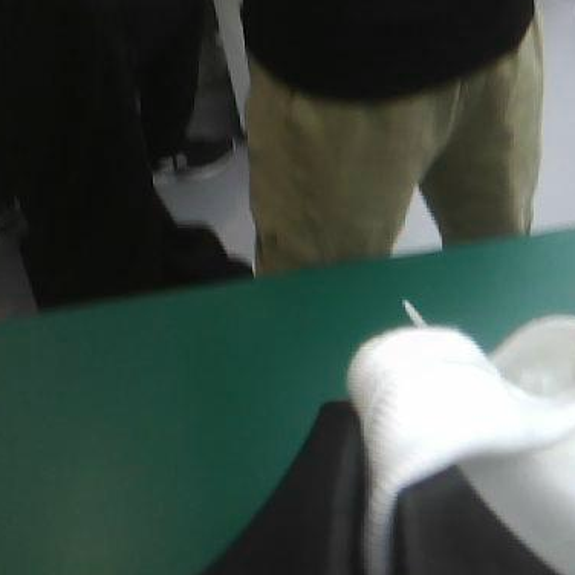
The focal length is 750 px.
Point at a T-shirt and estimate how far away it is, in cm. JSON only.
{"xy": [358, 11], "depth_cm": 72.8}
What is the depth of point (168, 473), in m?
0.626
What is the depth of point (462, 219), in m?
1.037
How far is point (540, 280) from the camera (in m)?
0.731
